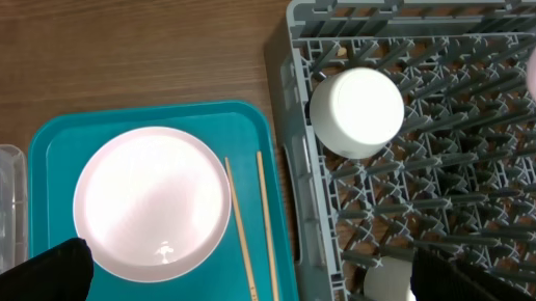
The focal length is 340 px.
How far are you from the cup at column 357, row 105? Measure from the fingertips.
(A) 33.9 centimetres (B) 17.8 centimetres
(A)
Is the pale pink round bowl at column 152, row 204 left or right of the gripper, and by how much?
(A) 12.9 centimetres to the right (B) 12.9 centimetres to the left
(B)
How far forward until the jaws are level with the pale pink round bowl at column 152, row 204?
(A) 27.4 centimetres (B) 45.2 centimetres
(A)
